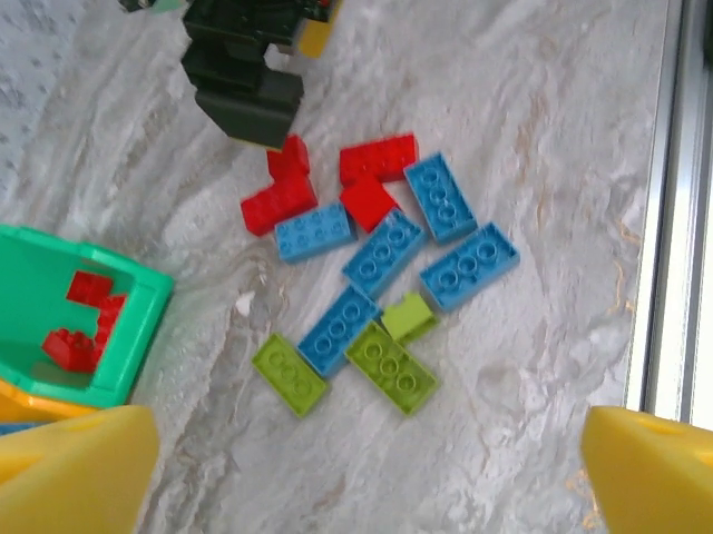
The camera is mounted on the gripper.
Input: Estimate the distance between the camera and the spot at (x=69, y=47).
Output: approx. 0.600 meters
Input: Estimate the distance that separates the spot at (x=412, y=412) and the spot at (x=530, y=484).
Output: approx. 0.084 meters
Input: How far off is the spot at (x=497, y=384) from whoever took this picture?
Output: approx. 0.292 meters
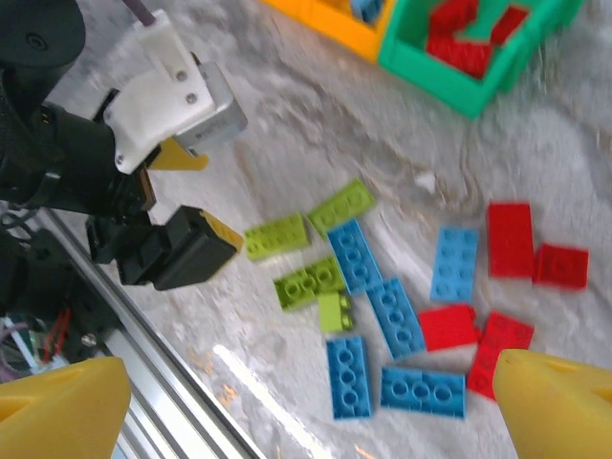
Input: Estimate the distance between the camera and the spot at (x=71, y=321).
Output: approx. 0.427 meters
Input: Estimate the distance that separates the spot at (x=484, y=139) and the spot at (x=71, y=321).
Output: approx. 0.488 meters
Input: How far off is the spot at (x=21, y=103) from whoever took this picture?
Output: approx. 0.142 meters
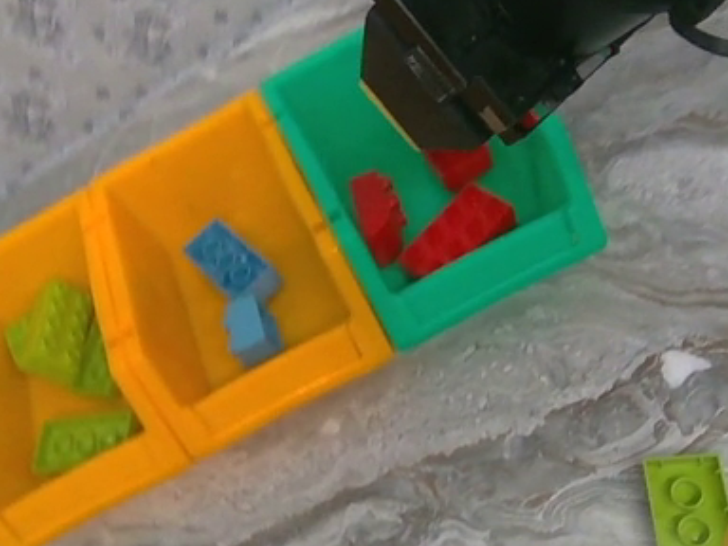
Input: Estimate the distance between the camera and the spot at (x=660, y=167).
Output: approx. 0.423 meters
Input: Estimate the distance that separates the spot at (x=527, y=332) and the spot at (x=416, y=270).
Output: approx. 0.068 meters
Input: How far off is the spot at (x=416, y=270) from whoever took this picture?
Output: approx. 0.412 meters
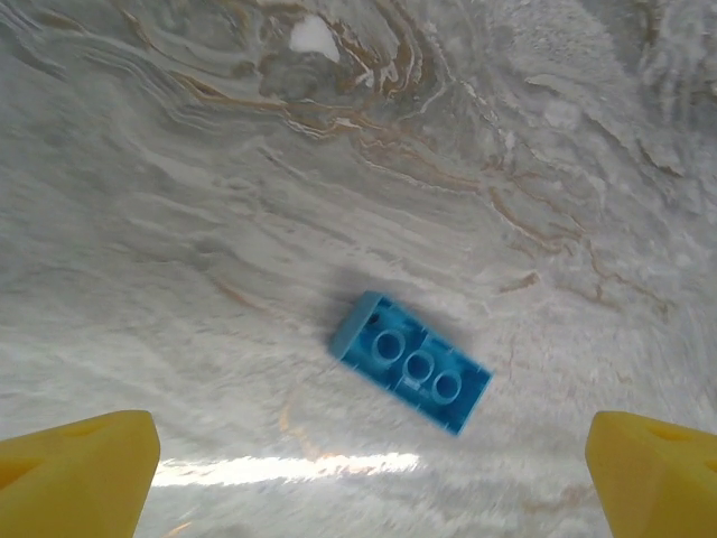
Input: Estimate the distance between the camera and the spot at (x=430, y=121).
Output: approx. 0.203 meters
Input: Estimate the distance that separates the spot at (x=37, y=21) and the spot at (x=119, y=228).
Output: approx. 0.076 meters
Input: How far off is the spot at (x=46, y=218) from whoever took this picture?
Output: approx. 0.154 meters
